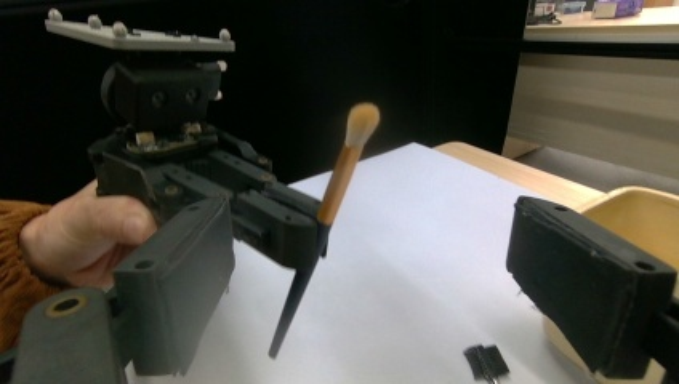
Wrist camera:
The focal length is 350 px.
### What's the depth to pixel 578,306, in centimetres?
7.4

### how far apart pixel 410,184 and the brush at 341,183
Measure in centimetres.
40.1

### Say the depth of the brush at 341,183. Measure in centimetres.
12.4

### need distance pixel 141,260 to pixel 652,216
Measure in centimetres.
30.5

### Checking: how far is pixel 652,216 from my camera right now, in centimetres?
23.7

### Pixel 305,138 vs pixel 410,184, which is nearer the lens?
pixel 410,184

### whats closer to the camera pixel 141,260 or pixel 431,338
pixel 141,260

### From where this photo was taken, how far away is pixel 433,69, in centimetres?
137.0

